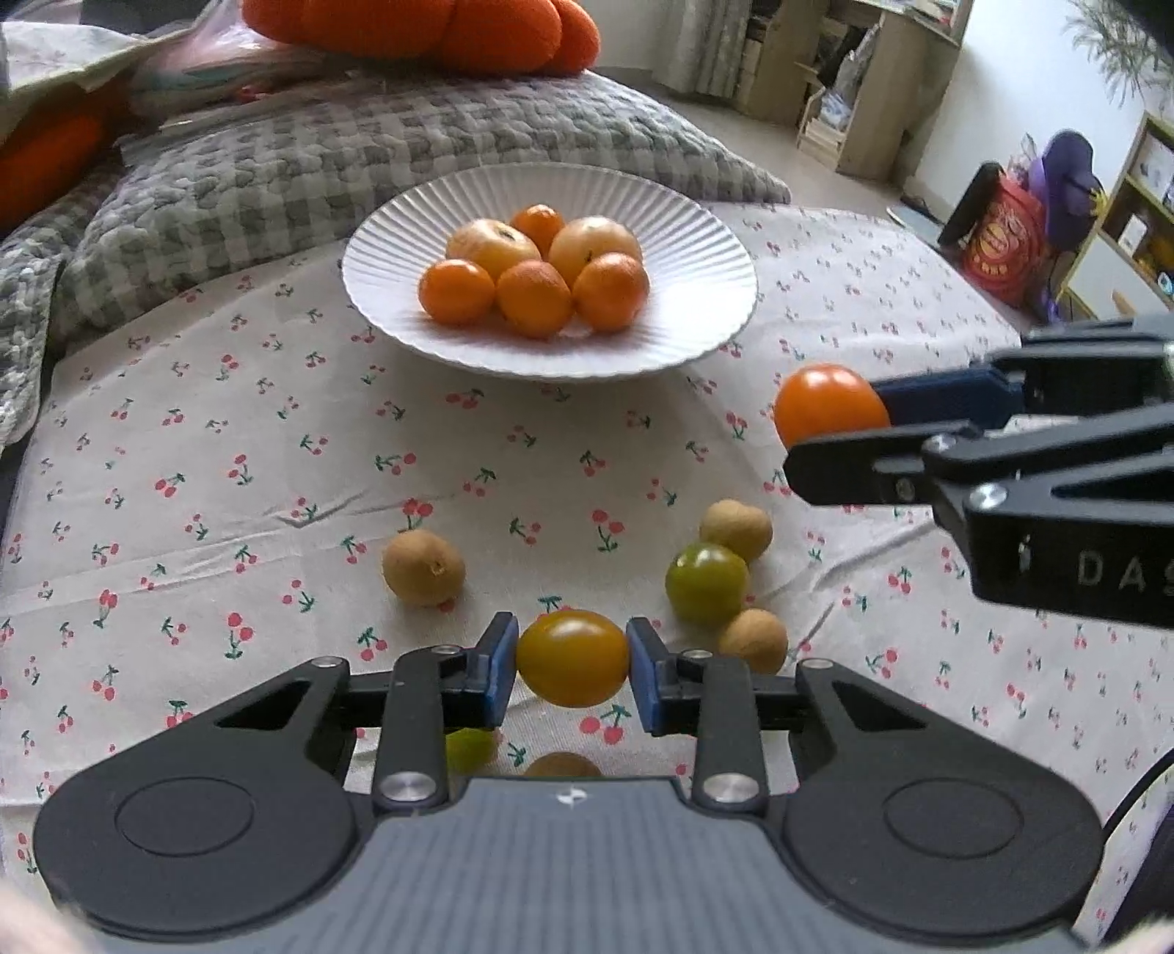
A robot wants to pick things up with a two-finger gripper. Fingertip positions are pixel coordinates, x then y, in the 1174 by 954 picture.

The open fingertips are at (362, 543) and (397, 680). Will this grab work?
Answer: No

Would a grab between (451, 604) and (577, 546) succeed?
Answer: No

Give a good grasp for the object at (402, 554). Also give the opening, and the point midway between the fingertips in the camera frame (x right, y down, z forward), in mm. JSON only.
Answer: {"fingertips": [[423, 635], [431, 526]], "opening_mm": 44, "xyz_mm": [-52, 28, 194]}

